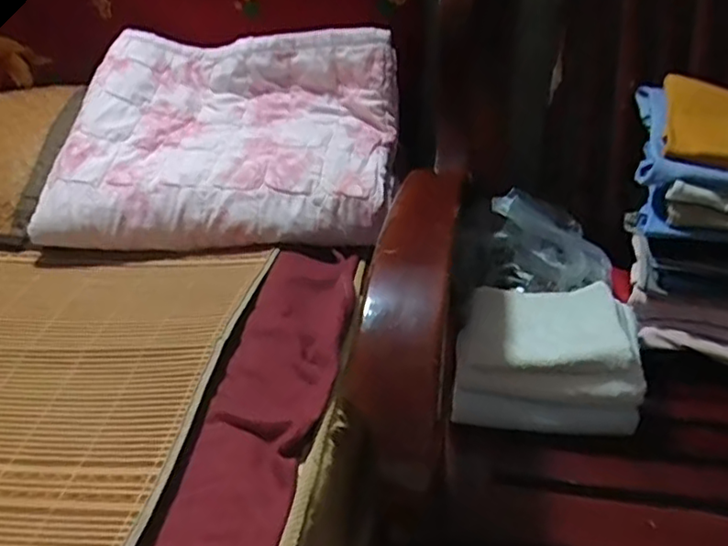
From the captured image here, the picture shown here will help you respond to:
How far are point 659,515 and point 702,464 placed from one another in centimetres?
8.5

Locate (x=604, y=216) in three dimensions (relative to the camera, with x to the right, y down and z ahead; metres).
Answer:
(0.360, -0.084, 0.960)

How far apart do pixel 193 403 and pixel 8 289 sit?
13.75 inches

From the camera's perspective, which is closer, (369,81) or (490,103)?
(369,81)

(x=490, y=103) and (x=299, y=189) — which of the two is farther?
(x=490, y=103)

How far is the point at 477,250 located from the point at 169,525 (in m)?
0.556

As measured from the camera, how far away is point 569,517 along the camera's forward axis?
2.033 ft

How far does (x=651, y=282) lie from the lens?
2.519 feet

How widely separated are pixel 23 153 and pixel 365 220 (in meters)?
0.521

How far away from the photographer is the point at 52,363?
65.8 cm

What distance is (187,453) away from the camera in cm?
53.8

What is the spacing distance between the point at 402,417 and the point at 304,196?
358 mm

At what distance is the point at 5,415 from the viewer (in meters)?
0.611

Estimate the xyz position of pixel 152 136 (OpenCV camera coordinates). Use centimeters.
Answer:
(-28.6, -18.6, 86.9)

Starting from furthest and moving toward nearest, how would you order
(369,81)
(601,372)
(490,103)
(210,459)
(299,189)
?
(490,103) → (369,81) → (299,189) → (601,372) → (210,459)

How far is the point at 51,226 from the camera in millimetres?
804

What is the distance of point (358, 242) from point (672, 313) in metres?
0.391

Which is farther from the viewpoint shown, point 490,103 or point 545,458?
point 490,103

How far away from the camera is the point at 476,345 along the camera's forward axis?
667mm

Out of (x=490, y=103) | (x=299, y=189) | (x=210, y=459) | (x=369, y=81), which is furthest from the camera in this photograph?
(x=490, y=103)

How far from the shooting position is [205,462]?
0.535m

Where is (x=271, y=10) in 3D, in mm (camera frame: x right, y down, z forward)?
(-135, -385, 941)

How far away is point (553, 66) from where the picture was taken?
3.109 ft
